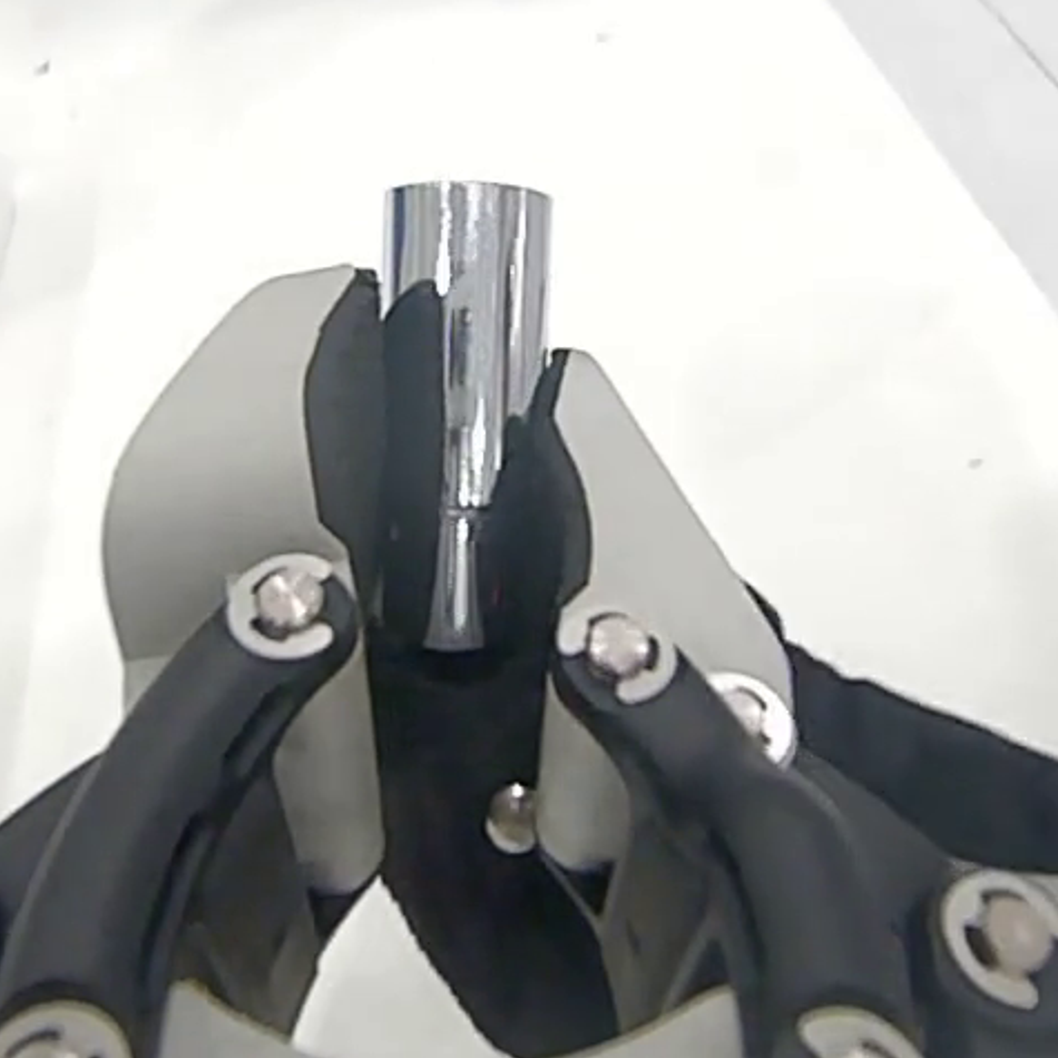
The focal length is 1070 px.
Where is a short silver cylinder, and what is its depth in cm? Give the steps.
Pixel: (473, 243)
Endpoints: (451, 649), (468, 184)
Apparent span = √((468 - 451)² + (649 - 184)²) = 465 px
Actual span ≈ 5.3 cm
Depth = focal length · actual span / apparent span = 1070 · 5.3 / 465 = 12.2 cm
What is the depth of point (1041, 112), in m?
1.421
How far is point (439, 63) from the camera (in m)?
0.470
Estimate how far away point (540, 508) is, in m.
0.114
